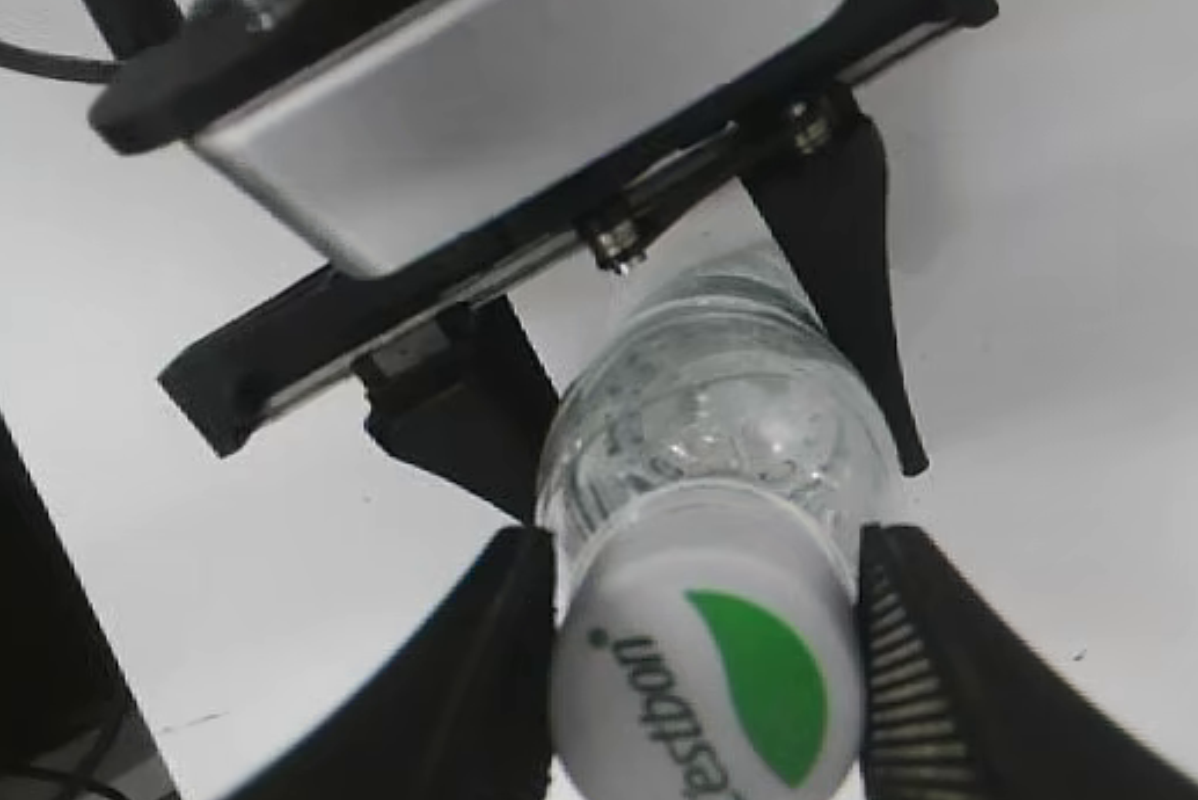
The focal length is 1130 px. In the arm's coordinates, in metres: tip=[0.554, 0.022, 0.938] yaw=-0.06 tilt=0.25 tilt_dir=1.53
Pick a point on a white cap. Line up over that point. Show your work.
White cap: at (707, 710)
Where the gripper would land: (710, 612)
Gap right in the picture ≈ -0.001 m
Gap up in the picture ≈ -0.002 m
Picture right, in the arm's axes = (cos(yaw), sin(yaw)) = (cos(-0.06), sin(-0.06)) = (0.998, -0.060)
Picture up, in the arm's axes = (-sin(yaw), cos(yaw)) = (0.060, 0.998)
Move = gap right × picture right + gap up × picture up = -0.001 × (0.998, -0.060) + (-0.002) × (0.060, 0.998) = (-0.001, -0.002) m
New position = tip + move = (0.554, 0.022) + (-0.001, -0.002) = (0.553, 0.020) m
Distance to move = √((-0.001)² + (-0.002)²) = 0.002 m
Lined up before the move (within 0.02 m)? 0.002 < 0.02, so yes
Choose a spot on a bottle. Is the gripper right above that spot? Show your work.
Bottle: at (698, 418)
Where the gripper would land: (710, 612)
Gap right in the picture ≈ -0.001 m
Gap up in the picture ≈ 0.012 m
Picture right, in the arm's axes = (cos(yaw), sin(yaw)) = (cos(-0.06), sin(-0.06)) = (0.998, -0.060)
Picture up, in the arm's axes = (-sin(yaw), cos(yaw)) = (0.060, 0.998)
Move = gap right × picture right + gap up × picture up = -0.001 × (0.998, -0.060) + 0.012 × (0.060, 0.998) = (0.000, 0.012) m
New position = tip + move = (0.554, 0.022) + (0.000, 0.012) = (0.554, 0.034) m
Distance to move = √(0.000² + 0.012²) = 0.012 m
Lined up (within 0.02 m)? 0.012 < 0.02, so yes
